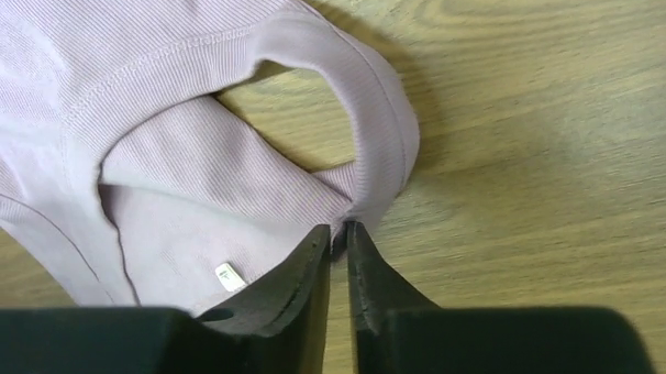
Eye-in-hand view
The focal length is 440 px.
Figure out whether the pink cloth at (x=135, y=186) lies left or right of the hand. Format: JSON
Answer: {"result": "left"}
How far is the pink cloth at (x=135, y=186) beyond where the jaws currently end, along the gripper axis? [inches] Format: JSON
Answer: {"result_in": 2.5}
